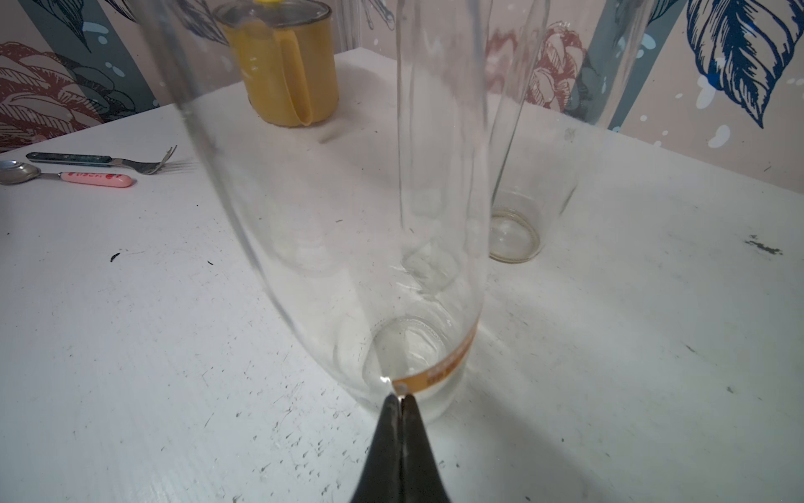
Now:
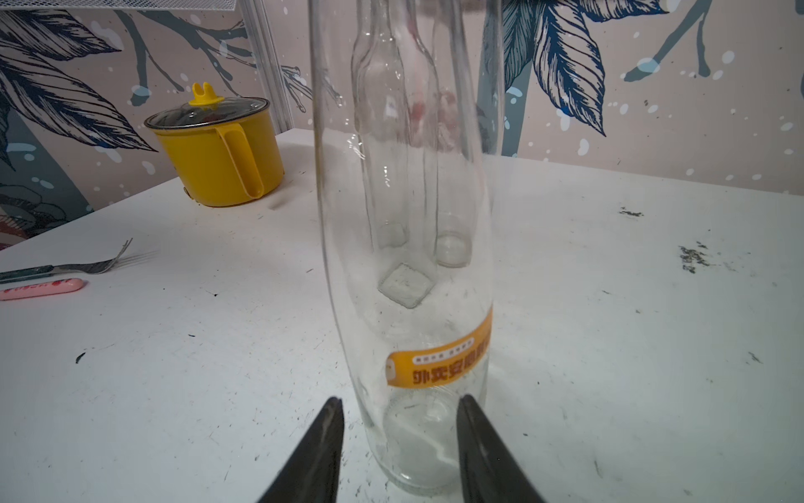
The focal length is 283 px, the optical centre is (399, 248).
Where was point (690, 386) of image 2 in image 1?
out of view
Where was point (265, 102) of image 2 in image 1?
[327, 10]
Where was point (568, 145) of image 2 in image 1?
[698, 130]
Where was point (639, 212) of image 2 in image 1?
[777, 249]
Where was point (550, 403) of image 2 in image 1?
[572, 471]
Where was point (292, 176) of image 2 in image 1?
[346, 105]
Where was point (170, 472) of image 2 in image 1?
[161, 399]
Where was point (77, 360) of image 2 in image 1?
[111, 258]
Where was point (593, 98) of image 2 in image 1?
[766, 68]
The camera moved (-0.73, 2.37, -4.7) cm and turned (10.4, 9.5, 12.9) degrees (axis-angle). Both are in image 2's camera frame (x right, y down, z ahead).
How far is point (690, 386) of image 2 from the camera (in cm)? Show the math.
In image 1: out of view, so can't triangulate
Estimated depth ≈ 21.4 cm
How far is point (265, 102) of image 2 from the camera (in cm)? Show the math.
In image 1: (327, 10)
Lens distortion: small, but non-square pixels can throw off triangulation
Estimated depth ≈ 46.3 cm
